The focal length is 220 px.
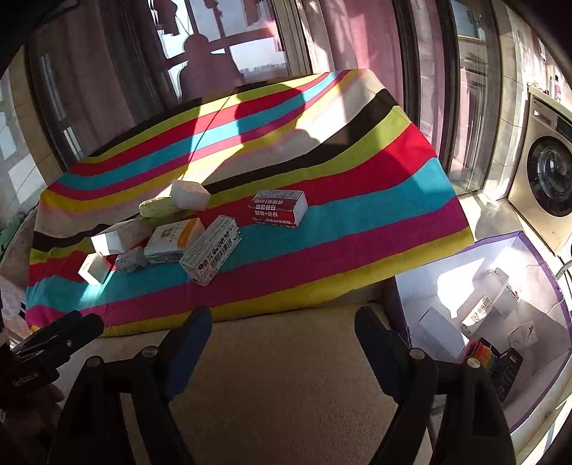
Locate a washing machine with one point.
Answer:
(547, 179)

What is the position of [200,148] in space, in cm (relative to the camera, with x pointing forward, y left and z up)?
(47.0, 19.7, 24.0)

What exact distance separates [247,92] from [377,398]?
0.682 m

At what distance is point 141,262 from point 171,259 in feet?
0.164

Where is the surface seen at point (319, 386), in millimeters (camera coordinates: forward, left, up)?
(128, -26, -94)

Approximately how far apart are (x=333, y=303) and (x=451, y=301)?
0.247 m

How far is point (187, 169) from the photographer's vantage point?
44.3cm

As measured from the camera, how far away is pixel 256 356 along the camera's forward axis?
15.4cm

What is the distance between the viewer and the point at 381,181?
27.8 centimetres

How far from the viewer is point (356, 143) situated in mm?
320

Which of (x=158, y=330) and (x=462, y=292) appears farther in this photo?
(x=462, y=292)

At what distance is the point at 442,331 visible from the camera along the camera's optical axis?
0.751 feet

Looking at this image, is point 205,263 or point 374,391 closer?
point 374,391

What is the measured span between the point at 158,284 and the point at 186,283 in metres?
0.044

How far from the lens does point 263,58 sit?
0.529 meters

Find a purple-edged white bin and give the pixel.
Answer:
(532, 253)

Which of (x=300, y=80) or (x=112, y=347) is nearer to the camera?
(x=112, y=347)

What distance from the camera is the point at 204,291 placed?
0.693 ft

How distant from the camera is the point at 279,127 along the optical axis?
17.16 inches
